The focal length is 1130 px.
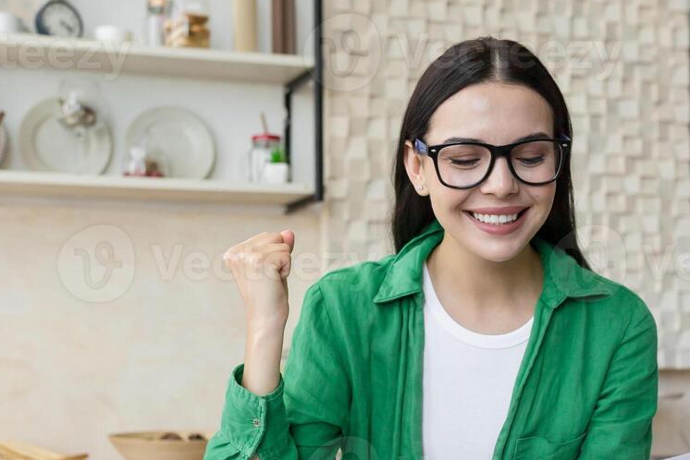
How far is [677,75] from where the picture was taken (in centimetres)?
336

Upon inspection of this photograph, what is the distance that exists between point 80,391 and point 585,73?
5.46 ft

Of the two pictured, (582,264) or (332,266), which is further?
(332,266)

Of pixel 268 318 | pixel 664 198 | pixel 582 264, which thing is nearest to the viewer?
pixel 268 318

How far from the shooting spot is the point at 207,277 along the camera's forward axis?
300 centimetres

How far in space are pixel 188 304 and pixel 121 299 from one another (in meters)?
0.17

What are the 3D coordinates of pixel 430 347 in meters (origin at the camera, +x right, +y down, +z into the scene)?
(0.12, 0.17, 1.59)

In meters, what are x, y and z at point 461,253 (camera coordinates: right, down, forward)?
(0.17, 0.03, 1.63)

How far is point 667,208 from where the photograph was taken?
332cm

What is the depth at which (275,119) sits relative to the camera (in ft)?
10.1

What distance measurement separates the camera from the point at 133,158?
282 cm

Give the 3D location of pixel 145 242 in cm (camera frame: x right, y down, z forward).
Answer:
(-51, 3, 296)

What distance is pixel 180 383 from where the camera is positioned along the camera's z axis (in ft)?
9.70

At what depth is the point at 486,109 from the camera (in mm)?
1514

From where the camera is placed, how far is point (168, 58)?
9.22 ft

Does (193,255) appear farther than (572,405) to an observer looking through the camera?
Yes

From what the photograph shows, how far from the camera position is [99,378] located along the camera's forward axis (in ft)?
9.51

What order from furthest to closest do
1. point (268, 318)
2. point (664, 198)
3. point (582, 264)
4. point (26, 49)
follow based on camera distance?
point (664, 198) > point (26, 49) > point (582, 264) > point (268, 318)

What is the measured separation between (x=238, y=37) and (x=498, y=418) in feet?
5.42

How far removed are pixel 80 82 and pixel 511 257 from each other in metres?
1.70

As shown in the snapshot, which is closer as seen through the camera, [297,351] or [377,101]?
[297,351]

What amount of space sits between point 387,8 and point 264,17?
334 mm

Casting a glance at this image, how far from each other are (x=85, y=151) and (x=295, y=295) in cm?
65
